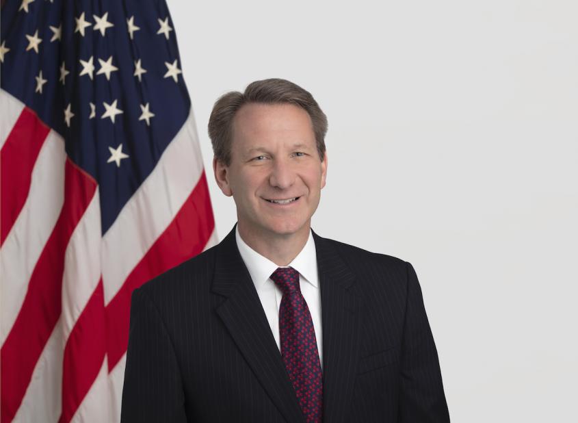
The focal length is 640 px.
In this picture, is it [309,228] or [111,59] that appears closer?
[309,228]

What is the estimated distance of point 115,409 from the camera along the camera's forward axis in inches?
141

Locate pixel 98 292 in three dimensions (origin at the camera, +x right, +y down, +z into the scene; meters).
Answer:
(-1.02, 0.44, 3.45)

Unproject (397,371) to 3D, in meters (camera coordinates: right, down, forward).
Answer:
(0.38, 0.55, 2.21)

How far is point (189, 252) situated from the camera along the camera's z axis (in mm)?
3627

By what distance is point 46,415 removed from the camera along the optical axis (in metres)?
3.58

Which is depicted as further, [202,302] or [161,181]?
[161,181]

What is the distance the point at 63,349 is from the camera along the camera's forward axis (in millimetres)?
3484

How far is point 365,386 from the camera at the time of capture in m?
2.14

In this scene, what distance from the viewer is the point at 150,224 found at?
358 centimetres

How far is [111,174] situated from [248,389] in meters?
1.88

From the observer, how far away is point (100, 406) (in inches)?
138

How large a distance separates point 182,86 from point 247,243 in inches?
66.1

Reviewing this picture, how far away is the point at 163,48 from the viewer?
3.57m

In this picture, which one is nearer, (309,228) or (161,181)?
(309,228)

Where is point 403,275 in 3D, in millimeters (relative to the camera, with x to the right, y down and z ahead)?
(416, 232, 2322)

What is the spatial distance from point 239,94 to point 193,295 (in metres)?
0.70

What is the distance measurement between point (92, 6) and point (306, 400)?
2522 mm

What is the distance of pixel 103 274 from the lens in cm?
355

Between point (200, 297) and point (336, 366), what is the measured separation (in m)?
0.50

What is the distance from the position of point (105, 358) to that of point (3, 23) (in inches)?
76.9
